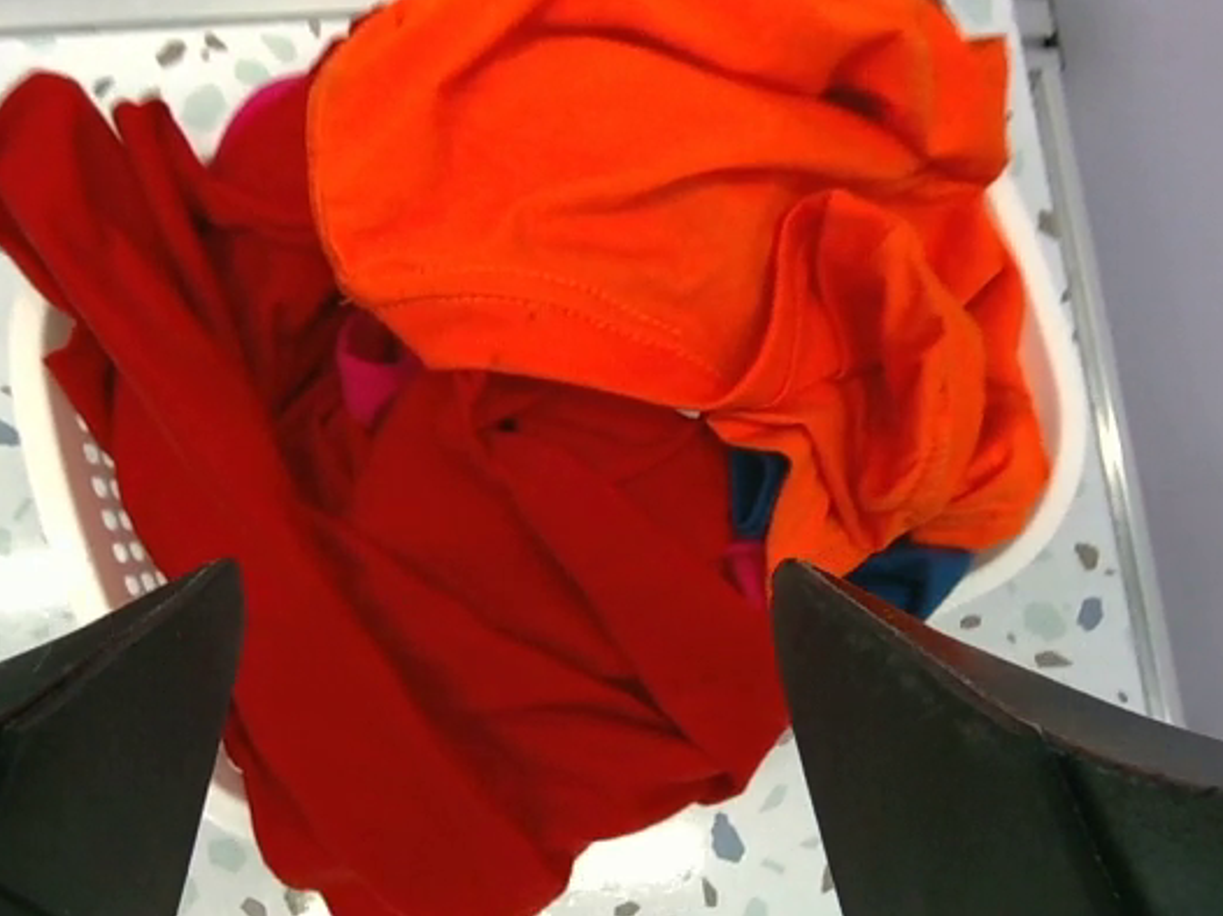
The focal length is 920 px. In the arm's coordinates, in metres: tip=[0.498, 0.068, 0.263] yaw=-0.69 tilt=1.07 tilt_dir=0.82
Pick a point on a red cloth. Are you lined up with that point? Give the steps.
Red cloth: pixel (508, 659)
Spot straight below the gripper: (465, 614)
Offset right in the picture ≈ 0.013 m
Offset up in the picture ≈ -0.013 m
Picture right, in the arm's axes = (cos(yaw), sin(yaw)) = (cos(-0.69), sin(-0.69)) = (0.771, -0.637)
Picture up, in the arm's axes = (-sin(yaw), cos(yaw)) = (0.637, 0.771)
Move = offset right * picture right + offset up * picture up = 0.013 * (0.771, -0.637) + (-0.013) * (0.637, 0.771) = (0.002, -0.018) m
New position = tip + move = (0.498, 0.068) + (0.002, -0.018) = (0.500, 0.050) m
Length of the move = sqrt(0.002^2 + (-0.018)^2) = 0.018 m
Lined up (within 0.02 m)? 0.018 < 0.02, so yes
